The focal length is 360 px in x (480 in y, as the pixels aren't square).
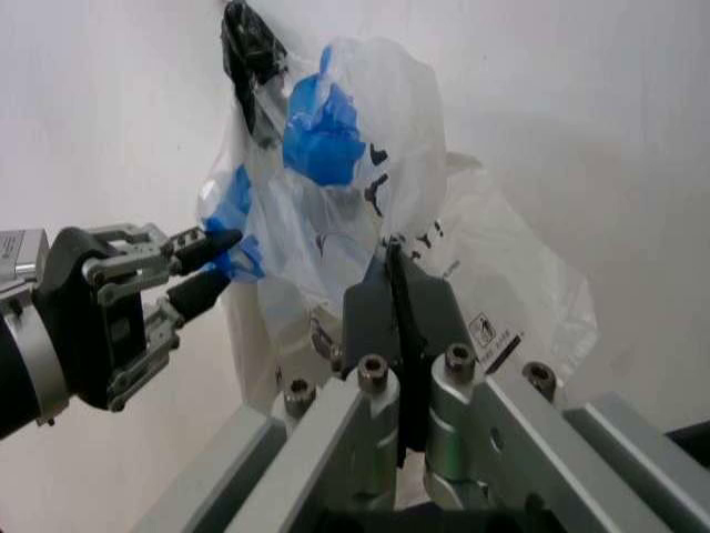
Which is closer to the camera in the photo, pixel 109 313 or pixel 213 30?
pixel 109 313

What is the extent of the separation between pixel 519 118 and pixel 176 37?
39.4 centimetres

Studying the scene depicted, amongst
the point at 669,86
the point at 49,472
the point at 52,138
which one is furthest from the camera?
the point at 49,472

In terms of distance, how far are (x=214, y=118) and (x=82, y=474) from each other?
0.562 m

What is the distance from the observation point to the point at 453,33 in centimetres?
37.7

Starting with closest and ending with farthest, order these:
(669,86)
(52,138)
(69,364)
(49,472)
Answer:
1. (69,364)
2. (669,86)
3. (52,138)
4. (49,472)

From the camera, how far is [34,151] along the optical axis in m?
0.478

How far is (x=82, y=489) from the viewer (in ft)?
2.143

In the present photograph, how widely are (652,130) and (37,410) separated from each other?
1.798 ft

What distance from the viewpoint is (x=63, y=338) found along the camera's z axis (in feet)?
0.630

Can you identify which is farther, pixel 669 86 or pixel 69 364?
pixel 669 86

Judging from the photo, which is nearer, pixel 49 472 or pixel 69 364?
pixel 69 364

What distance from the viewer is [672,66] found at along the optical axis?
36.1 centimetres

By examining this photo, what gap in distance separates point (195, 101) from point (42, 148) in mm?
229

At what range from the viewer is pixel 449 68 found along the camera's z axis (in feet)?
1.268

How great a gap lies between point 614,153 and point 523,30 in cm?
14.4

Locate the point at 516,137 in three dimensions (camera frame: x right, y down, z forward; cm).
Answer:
(18.4, -11.0, 39.7)

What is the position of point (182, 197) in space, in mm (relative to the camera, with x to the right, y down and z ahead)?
(-218, -71, 468)

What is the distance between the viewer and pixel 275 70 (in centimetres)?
38.5

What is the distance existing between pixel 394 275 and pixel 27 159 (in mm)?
584

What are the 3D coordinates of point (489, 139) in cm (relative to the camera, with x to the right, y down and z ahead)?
(15.6, -10.9, 40.1)

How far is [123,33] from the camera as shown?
42.1cm

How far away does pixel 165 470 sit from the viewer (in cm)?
61.2
